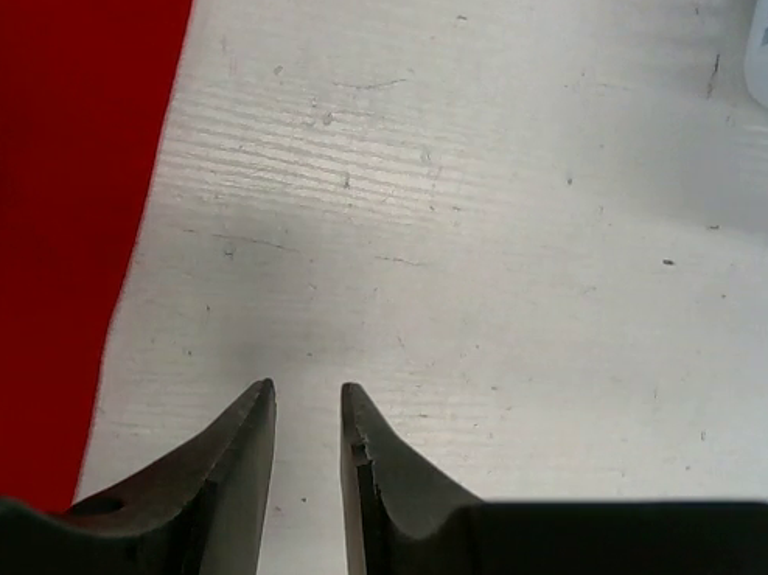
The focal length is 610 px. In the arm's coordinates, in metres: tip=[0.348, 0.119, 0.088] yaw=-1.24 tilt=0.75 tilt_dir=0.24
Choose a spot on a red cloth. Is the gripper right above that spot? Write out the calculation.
Red cloth: at (39, 53)
Spot straight below the gripper: (295, 348)
Error right in the image: about -0.082 m
Error up in the image: about 0.097 m
Image right, in the arm's axes = (cos(yaw), sin(yaw)) = (cos(-1.24), sin(-1.24)) = (0.325, -0.946)
Image up, in the arm's axes = (-sin(yaw), cos(yaw)) = (0.946, 0.325)
Move = error right * image right + error up * image up = -0.082 * (0.325, -0.946) + 0.097 * (0.946, 0.325) = (0.065, 0.109) m
New position = tip + move = (0.348, 0.119) + (0.065, 0.109) = (0.413, 0.228) m
Distance to move = sqrt(0.065^2 + 0.109^2) = 0.127 m
Lined up (within 0.02 m)? 0.127 >= 0.02, so no
